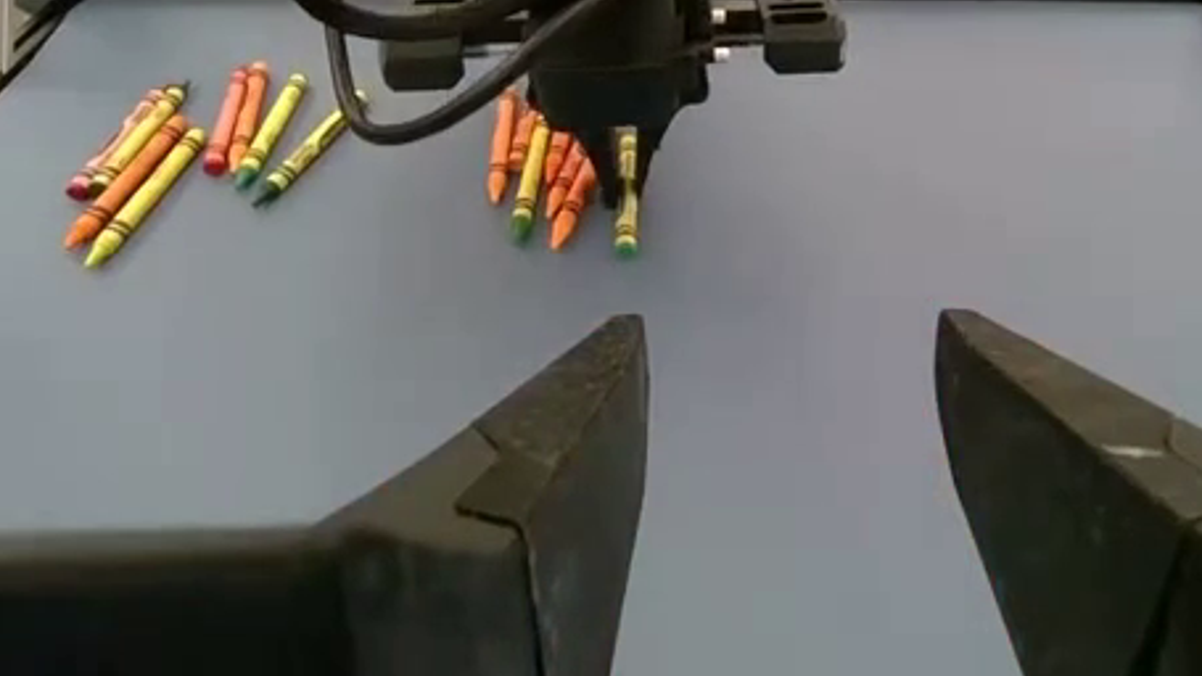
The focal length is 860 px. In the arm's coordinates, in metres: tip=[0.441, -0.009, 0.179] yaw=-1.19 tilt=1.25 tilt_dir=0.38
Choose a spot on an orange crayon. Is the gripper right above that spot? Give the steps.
Orange crayon: pixel (143, 165)
Spot straight below the gripper: below the image
Gap right in the image ≈ -0.274 m
Gap up in the image ≈ 0.252 m
Image right, in the arm's axes = (cos(yaw), sin(yaw)) = (cos(-1.19), sin(-1.19)) = (0.372, -0.928)
Image up, in the arm's axes = (-sin(yaw), cos(yaw)) = (0.928, 0.372)
Move = gap right × image right + gap up × image up = -0.274 × (0.372, -0.928) + 0.252 × (0.928, 0.372) = (0.132, 0.348) m
New position = tip + move = (0.441, -0.009) + (0.132, 0.348) = (0.573, 0.339) m
Length of the move = √(0.132² + 0.348²) = 0.372 m
Lined up (within 0.02 m)? 0.372 ≥ 0.02, so no
